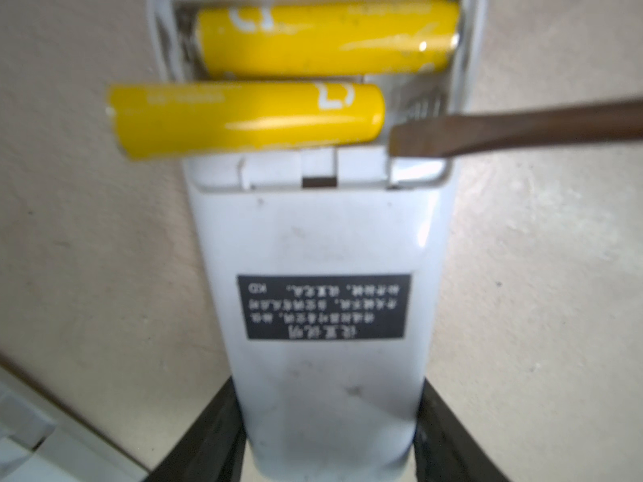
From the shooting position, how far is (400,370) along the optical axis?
0.221ft

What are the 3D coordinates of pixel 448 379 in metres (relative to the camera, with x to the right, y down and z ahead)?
(0.044, 0.045, 0.095)

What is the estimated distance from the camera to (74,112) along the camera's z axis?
0.061m

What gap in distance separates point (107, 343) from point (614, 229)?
153 mm

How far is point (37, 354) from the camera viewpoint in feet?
0.307

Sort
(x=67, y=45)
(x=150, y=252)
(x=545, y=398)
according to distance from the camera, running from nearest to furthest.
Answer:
(x=67, y=45)
(x=150, y=252)
(x=545, y=398)

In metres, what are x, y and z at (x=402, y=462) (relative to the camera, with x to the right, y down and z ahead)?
(0.025, 0.063, 0.084)

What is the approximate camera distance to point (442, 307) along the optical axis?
8.2cm

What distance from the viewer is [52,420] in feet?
0.317

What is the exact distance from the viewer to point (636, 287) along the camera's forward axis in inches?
3.04

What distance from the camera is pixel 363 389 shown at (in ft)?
0.230

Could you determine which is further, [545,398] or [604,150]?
[545,398]

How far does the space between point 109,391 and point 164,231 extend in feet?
0.225

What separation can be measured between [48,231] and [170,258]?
3.2cm

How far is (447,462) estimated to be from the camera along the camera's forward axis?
6.5 centimetres

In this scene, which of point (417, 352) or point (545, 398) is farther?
point (545, 398)
